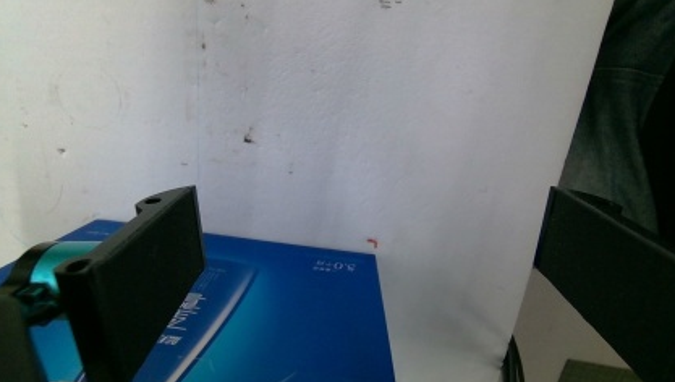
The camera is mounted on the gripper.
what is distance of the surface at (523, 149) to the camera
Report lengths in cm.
Its depth is about 27.9 centimetres.
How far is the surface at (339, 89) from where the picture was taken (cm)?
Its depth is about 26.8 centimetres.
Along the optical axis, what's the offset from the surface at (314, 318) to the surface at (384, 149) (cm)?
Approximately 6.8 centimetres.
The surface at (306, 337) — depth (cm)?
The camera is 19.6 centimetres from the surface at (306, 337).
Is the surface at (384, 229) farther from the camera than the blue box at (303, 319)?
yes
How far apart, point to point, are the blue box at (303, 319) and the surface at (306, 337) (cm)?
That's roughly 1.5 centimetres.
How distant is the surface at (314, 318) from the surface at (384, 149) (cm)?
approx 13.9 centimetres
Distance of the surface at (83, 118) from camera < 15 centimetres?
no
